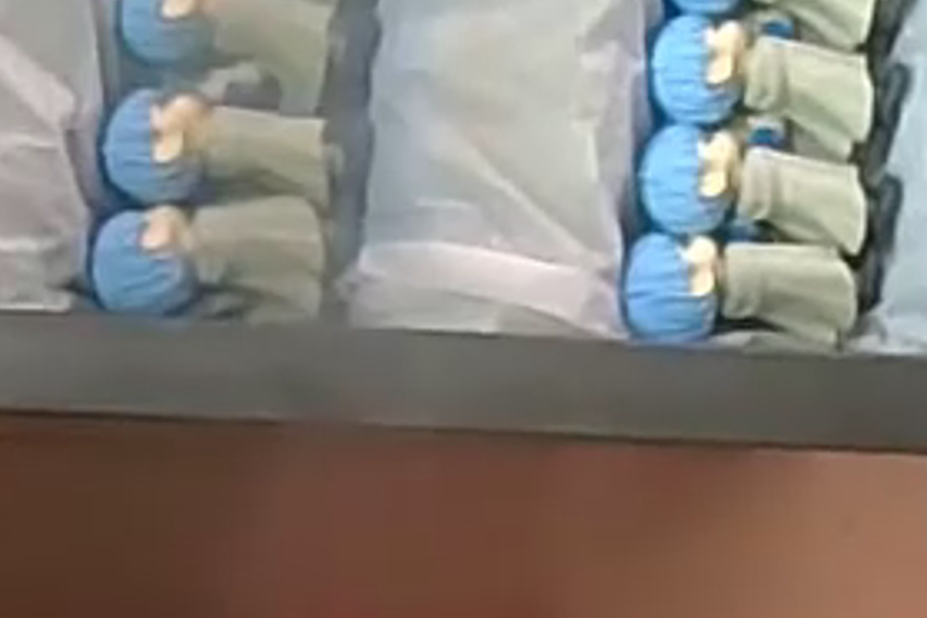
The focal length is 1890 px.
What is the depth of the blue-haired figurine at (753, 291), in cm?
46.9
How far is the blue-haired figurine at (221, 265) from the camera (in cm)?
45.8
